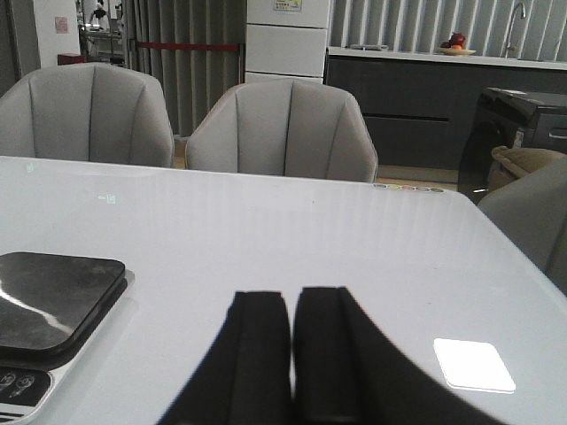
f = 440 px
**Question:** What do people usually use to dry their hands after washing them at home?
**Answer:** A towel

**Question:** depth of the point at x=519, y=282
I need it in m.
**Answer:** 0.546

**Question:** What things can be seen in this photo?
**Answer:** White table, grey chairs, black-topped device, fruit on a plate, tap, cabinets, white square, gripper

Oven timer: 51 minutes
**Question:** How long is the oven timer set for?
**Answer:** The oven timer is set for 51 minutes.

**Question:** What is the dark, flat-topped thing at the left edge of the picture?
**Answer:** A black-topped device with buttons

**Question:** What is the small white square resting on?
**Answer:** The small white square is on the white table.

